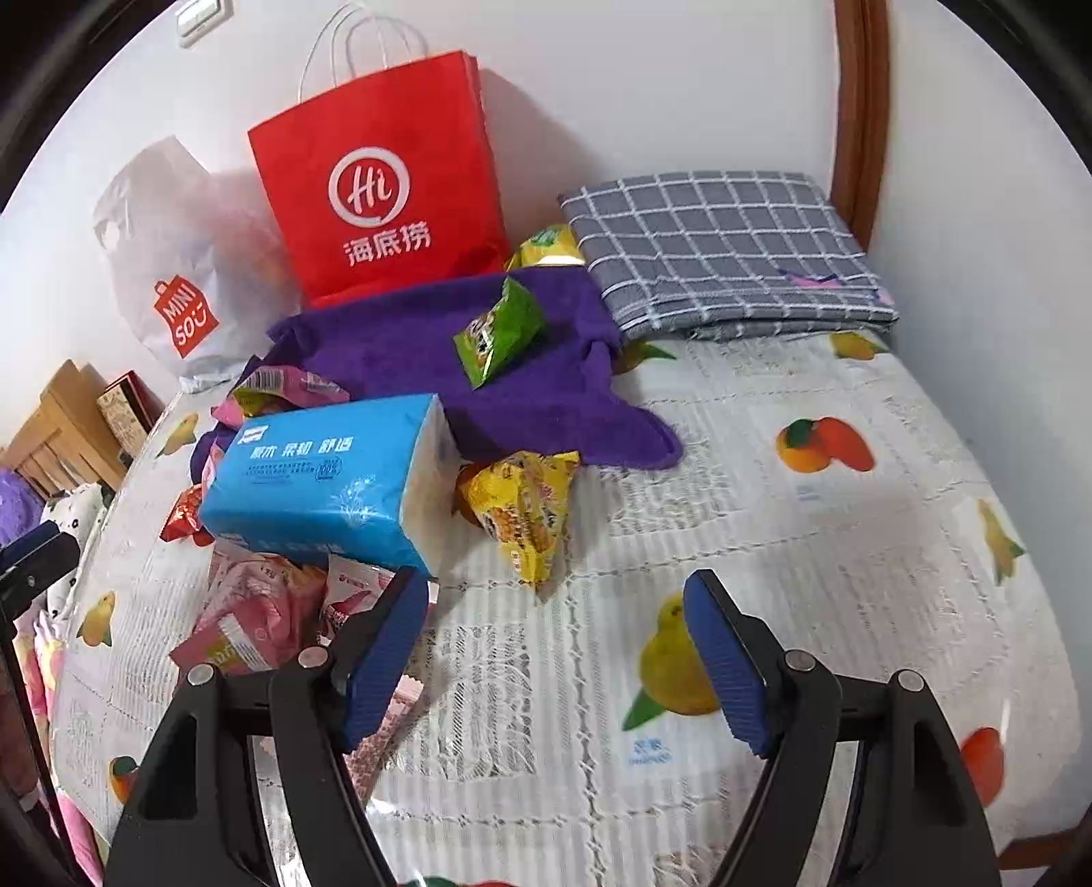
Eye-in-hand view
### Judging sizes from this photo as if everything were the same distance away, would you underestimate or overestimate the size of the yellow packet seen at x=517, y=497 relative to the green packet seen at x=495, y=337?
overestimate

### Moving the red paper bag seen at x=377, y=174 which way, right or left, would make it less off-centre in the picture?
right

